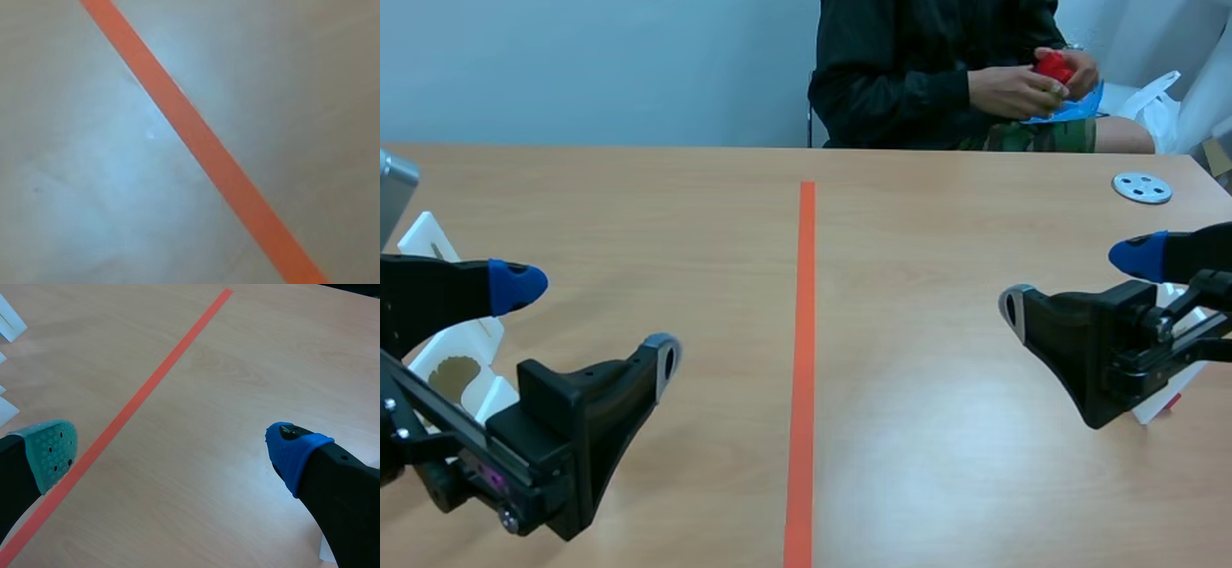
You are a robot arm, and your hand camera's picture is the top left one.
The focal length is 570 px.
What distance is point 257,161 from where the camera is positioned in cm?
34.8

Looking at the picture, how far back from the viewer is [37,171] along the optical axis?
1.064 ft

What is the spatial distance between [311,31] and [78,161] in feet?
0.62

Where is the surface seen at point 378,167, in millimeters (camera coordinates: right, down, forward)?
(112, 15, 359)

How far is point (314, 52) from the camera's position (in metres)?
0.40

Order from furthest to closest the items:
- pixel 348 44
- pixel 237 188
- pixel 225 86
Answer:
pixel 348 44
pixel 225 86
pixel 237 188

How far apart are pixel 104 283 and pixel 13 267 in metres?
0.05

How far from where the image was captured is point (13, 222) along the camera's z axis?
308mm

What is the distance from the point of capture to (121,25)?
1.266 ft

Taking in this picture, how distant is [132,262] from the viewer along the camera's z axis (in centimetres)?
30.7

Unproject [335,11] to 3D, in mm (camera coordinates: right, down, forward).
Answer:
(106, -96, 420)

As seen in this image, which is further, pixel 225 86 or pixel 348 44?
pixel 348 44

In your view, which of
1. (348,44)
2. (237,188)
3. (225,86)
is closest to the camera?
(237,188)

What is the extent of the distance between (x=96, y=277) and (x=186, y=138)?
99mm

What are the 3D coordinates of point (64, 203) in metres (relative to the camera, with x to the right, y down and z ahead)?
(-0.070, 0.034, 0.318)

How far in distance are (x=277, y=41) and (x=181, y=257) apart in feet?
0.56

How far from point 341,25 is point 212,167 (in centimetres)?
15.4

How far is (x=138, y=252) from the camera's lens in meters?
0.31

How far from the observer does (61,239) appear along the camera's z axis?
0.31 m

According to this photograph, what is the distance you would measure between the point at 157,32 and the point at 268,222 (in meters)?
0.15

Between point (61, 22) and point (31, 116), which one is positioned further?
point (61, 22)

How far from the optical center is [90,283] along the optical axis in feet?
0.98
